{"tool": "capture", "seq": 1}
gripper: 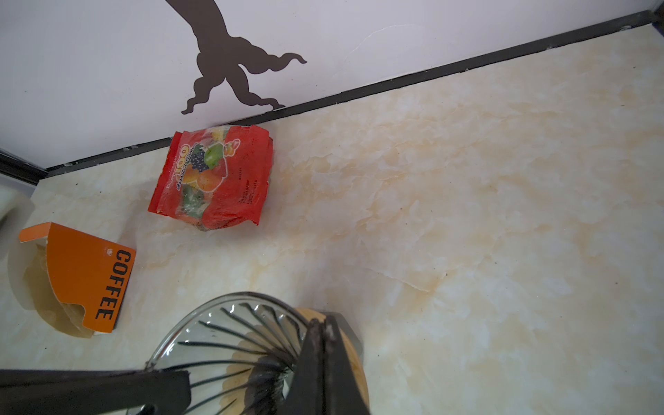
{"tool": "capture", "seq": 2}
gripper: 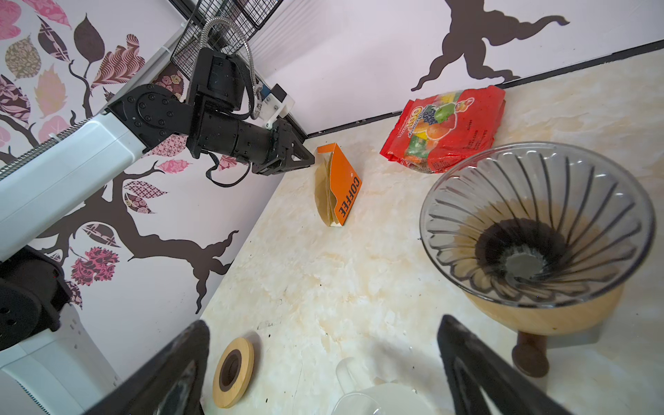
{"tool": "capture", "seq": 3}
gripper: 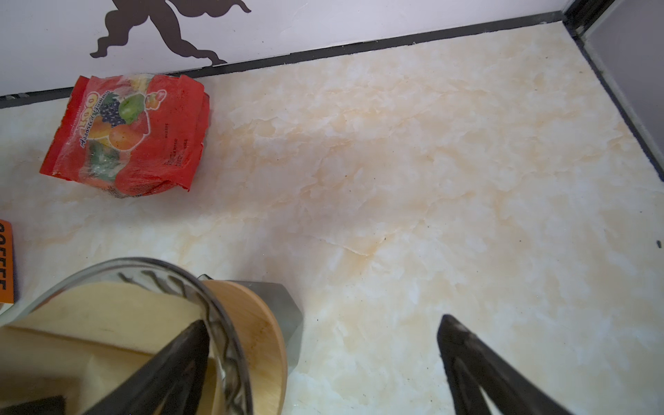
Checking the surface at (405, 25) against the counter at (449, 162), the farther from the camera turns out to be the surface at (405, 25).
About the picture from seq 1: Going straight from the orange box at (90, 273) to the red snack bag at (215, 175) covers 19.9 cm.
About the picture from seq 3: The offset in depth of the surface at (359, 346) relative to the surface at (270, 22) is -12.2 cm.
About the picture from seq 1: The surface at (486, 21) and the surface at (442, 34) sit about 5.7 cm from each other.
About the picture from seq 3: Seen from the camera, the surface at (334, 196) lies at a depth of 27.0 cm.
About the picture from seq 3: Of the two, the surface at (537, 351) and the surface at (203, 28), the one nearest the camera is the surface at (537, 351).
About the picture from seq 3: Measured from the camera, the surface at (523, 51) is 31.4 cm away.
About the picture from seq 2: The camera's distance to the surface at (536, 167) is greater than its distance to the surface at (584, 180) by 2.2 cm.
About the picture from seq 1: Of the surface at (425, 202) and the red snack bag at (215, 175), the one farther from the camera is the red snack bag at (215, 175).
